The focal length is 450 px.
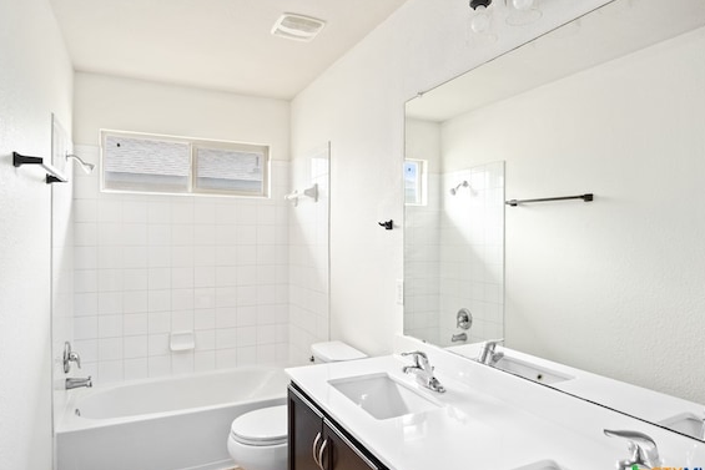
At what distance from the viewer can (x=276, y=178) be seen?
372 cm

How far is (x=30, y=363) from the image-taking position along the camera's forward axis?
179cm

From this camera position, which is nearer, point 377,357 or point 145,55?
point 377,357

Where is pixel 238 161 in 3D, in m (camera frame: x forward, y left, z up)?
(3.66, 0.93, 0.60)

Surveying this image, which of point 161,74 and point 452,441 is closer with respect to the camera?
point 452,441

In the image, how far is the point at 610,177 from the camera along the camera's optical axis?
1294 millimetres

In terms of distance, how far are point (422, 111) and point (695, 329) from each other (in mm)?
1336

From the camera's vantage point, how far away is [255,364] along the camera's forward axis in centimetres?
364

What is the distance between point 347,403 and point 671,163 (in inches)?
46.0

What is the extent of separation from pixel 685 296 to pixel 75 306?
338cm

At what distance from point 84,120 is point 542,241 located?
3.06 metres

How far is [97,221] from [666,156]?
3.27 meters

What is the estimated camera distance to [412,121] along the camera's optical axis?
6.98 ft

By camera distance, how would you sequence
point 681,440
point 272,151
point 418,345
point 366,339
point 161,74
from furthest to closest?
1. point 272,151
2. point 161,74
3. point 366,339
4. point 418,345
5. point 681,440

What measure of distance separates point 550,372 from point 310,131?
240 cm

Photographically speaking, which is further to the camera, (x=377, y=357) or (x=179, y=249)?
(x=179, y=249)

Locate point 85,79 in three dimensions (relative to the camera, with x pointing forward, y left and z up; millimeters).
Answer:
(3051, 1854, 1082)

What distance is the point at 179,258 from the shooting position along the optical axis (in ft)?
11.1

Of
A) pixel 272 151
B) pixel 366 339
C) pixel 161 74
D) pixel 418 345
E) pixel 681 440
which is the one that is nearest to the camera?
pixel 681 440

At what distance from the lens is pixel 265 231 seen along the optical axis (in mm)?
3675

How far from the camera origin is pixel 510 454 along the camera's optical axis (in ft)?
3.91

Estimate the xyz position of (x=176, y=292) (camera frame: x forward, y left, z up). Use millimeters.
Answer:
(3370, 1339, -436)

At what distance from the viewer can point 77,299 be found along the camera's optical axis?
3076 mm
